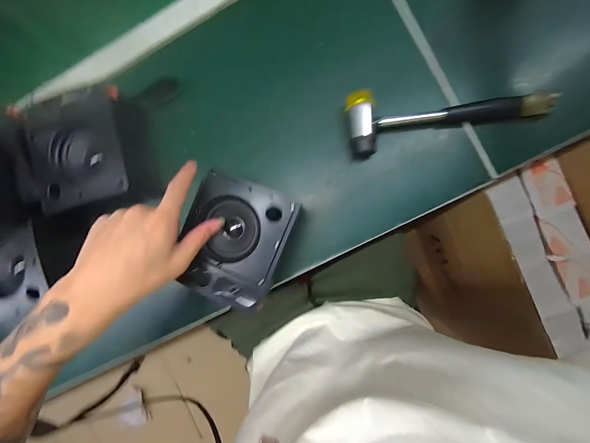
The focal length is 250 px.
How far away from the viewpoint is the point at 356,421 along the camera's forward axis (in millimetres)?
241

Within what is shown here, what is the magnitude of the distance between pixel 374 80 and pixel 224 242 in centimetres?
36.6

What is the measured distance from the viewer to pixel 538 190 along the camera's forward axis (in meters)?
0.59

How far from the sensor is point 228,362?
111.9 cm

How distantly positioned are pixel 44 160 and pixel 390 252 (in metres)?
0.57

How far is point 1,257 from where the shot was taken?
326 millimetres

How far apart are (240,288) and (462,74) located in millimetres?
500

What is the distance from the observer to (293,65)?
1.448 feet

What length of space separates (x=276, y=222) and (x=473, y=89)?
16.55 inches

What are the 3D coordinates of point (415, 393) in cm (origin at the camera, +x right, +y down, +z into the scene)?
(13.8, 19.7, 28.6)

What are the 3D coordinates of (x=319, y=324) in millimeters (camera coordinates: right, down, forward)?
(46, 195, 468)

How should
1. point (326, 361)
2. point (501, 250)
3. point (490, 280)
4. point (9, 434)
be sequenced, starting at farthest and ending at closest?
point (490, 280) > point (501, 250) > point (326, 361) > point (9, 434)

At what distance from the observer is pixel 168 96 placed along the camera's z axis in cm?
36.4

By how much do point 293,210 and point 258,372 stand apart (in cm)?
33.4

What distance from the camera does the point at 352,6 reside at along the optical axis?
1.300 feet

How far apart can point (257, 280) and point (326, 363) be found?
0.691ft

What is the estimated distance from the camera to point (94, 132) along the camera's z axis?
0.32 meters

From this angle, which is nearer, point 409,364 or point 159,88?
point 409,364

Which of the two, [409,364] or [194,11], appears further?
[194,11]

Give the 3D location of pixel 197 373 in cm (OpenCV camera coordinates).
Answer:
(-43.1, 67.2, 110.2)

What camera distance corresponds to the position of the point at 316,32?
0.42 m

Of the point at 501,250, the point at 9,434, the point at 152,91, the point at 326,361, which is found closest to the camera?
the point at 9,434
